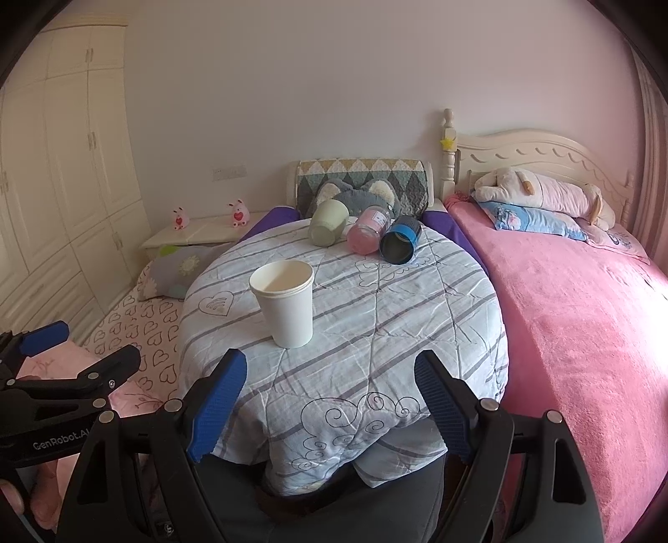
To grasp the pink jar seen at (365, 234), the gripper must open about 0.06 meters.
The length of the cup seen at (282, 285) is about 0.11 meters.
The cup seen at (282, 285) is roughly 0.06 meters across.
